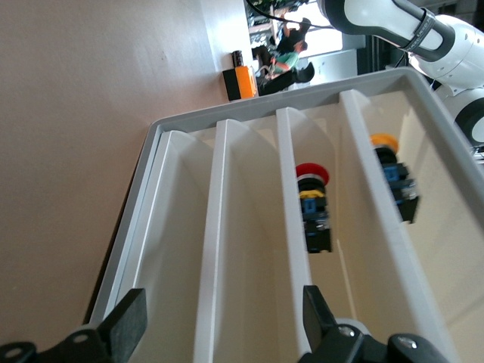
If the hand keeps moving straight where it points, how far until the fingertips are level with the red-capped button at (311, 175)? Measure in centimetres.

10.8 centimeters.

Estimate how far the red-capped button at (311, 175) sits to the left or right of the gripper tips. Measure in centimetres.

Right by 7.2 centimeters.

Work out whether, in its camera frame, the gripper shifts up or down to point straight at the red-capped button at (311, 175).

Up.

